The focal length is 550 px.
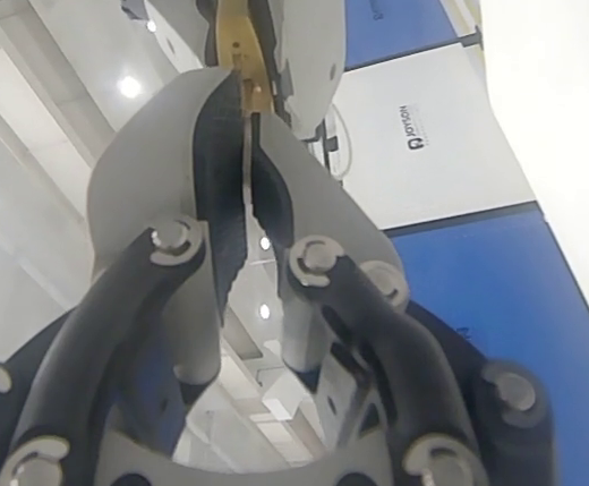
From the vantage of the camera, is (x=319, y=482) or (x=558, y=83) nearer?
(x=319, y=482)

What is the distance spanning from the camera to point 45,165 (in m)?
4.517

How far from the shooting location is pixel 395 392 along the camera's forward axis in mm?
77

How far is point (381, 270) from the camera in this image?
9.6 centimetres

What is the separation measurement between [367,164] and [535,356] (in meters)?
1.274

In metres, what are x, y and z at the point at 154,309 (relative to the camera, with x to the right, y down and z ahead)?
(-0.022, 0.010, 0.086)

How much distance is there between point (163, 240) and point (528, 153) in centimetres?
65.2

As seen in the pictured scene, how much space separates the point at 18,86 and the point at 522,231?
363.9 cm

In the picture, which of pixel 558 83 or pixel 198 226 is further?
pixel 558 83

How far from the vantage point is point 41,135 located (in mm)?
4272

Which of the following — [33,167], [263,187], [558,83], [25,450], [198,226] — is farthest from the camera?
[33,167]

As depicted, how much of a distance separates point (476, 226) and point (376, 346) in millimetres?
2679

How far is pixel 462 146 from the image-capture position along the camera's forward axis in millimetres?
2953

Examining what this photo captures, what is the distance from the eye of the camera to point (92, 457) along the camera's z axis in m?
0.068

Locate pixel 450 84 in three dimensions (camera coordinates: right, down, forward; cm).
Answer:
(96.2, -95.8, 325.2)

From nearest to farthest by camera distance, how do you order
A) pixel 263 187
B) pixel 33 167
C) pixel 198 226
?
pixel 198 226, pixel 263 187, pixel 33 167

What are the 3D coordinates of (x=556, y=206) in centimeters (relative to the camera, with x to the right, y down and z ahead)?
(28.5, -3.9, 60.5)

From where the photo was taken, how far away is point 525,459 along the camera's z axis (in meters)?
0.073

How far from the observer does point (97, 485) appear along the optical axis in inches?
2.58

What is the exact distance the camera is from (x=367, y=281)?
0.092 meters

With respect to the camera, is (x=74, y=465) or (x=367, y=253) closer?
(x=74, y=465)

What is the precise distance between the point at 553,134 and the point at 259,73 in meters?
0.490

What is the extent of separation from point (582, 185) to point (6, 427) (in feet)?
1.753
